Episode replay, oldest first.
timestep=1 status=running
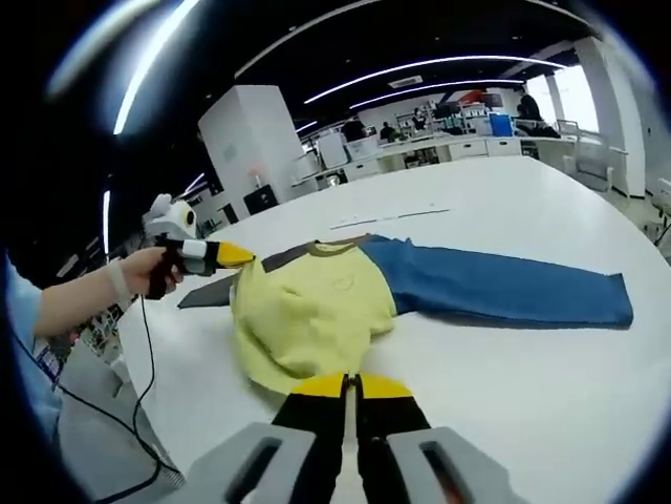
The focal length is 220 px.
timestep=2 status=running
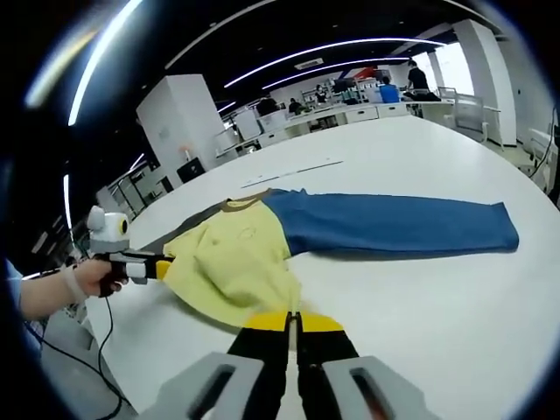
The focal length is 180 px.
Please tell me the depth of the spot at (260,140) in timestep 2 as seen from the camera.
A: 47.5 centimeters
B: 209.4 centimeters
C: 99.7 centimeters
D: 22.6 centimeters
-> B
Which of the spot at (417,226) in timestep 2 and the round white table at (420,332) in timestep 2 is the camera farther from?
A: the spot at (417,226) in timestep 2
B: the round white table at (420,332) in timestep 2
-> A
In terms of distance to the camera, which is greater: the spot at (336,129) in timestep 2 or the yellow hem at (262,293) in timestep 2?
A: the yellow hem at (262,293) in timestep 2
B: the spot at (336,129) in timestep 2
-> B
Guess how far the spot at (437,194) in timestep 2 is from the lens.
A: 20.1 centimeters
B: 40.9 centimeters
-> A
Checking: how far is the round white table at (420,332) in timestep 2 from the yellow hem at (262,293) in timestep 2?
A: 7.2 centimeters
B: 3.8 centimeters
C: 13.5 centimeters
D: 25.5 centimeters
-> C
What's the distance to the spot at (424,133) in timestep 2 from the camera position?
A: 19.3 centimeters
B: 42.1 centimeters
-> B
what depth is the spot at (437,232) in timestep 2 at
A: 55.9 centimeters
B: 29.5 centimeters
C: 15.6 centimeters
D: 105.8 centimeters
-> C
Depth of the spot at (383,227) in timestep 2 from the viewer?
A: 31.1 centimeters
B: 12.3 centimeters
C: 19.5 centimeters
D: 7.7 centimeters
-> C
